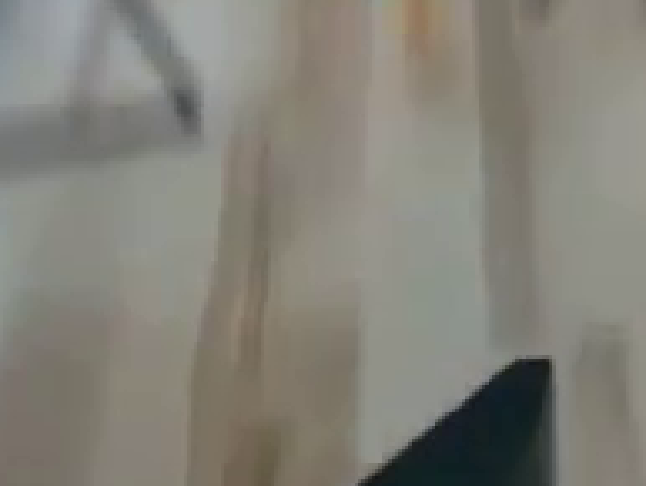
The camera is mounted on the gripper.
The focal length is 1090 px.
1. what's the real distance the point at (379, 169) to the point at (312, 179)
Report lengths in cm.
2.6 centimetres.
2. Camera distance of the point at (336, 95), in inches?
17.6 inches.
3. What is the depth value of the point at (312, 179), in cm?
42.5 centimetres.
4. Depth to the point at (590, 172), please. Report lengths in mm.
388 millimetres.
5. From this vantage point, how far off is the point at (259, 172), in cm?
43.5 centimetres.
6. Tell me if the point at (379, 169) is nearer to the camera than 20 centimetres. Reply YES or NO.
NO.
